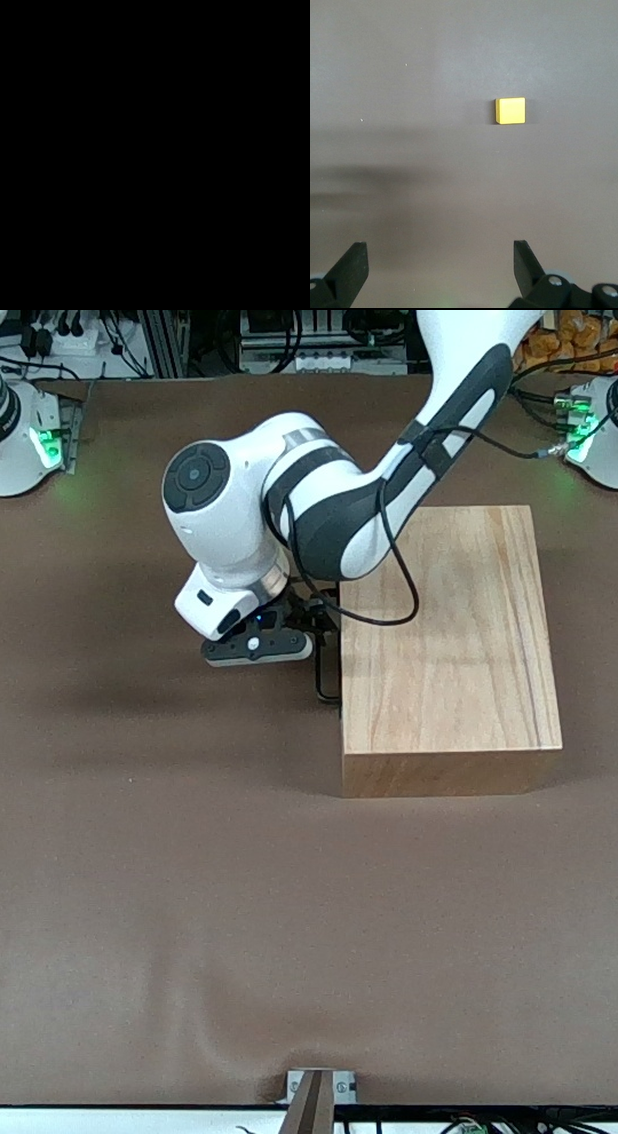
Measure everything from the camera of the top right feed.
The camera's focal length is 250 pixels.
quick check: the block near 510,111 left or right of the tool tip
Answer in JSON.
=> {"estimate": "right"}
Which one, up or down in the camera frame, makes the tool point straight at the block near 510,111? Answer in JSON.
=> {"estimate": "up"}
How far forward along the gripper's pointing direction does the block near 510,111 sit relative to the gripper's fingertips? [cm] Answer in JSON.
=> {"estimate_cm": 33.0}
